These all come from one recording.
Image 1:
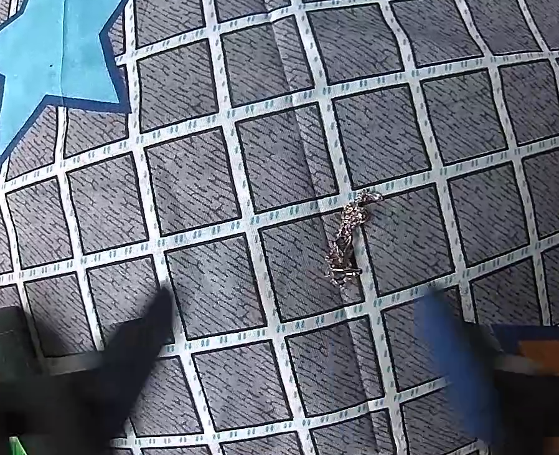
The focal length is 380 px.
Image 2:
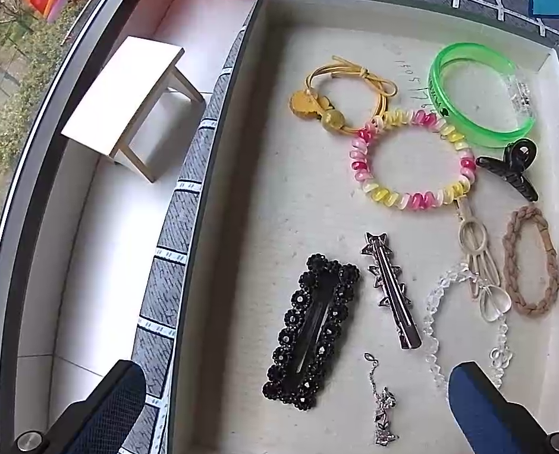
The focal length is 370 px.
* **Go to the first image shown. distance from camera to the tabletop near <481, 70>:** 0.145 metres.
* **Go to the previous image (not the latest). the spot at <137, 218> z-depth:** 0.154 metres.
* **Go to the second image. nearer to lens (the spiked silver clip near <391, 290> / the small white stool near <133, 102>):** The spiked silver clip.
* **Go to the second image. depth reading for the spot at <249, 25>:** 0.205 metres.
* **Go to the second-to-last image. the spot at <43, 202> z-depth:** 0.155 metres.
